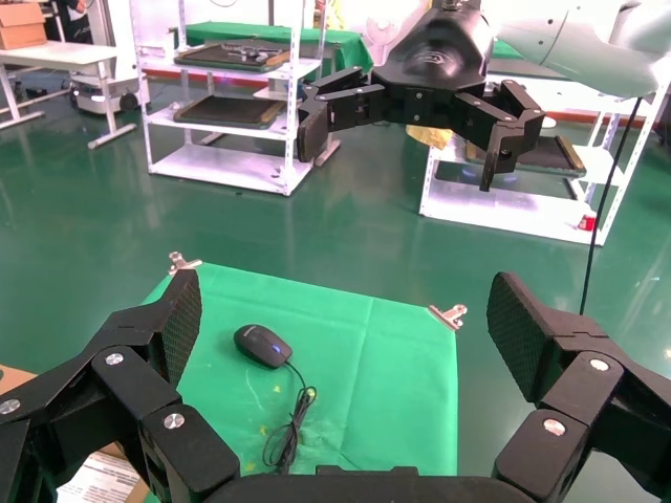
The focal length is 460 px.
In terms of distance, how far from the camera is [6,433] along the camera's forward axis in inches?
3.19

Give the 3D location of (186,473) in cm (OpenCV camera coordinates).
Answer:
(-2.5, 3.7, 7.4)

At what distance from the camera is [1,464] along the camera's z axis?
74 mm

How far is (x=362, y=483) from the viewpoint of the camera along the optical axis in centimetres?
7.0

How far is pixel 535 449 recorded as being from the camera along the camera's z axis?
8.0cm

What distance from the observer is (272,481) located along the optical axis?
0.071 metres

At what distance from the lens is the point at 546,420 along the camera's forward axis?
8.7cm

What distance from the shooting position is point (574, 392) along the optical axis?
9.6 cm

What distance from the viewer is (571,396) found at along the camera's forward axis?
9.5 centimetres

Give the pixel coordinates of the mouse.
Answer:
(263, 344)
